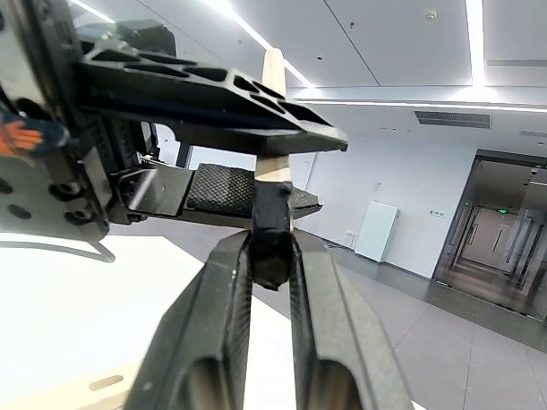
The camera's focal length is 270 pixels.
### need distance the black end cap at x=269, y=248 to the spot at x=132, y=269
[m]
0.568

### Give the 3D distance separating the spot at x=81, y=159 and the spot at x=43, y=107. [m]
0.019

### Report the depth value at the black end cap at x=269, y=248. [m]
0.090

